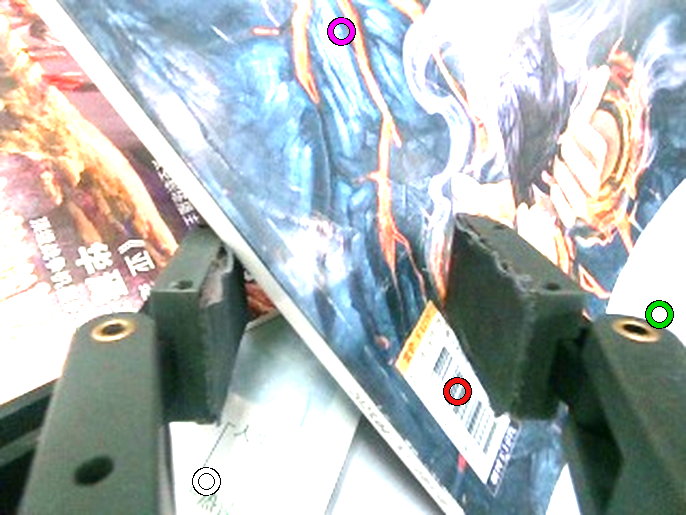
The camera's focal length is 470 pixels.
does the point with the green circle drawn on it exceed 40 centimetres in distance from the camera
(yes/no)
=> No
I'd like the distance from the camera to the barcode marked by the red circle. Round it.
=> 10 centimetres
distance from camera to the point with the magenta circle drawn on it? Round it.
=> 9 centimetres
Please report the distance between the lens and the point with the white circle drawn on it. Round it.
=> 9 centimetres
